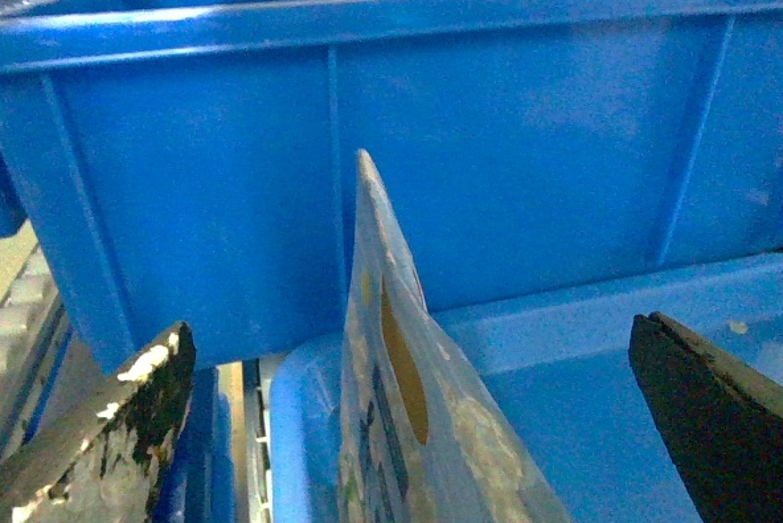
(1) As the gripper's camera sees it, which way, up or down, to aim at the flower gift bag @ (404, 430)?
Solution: down
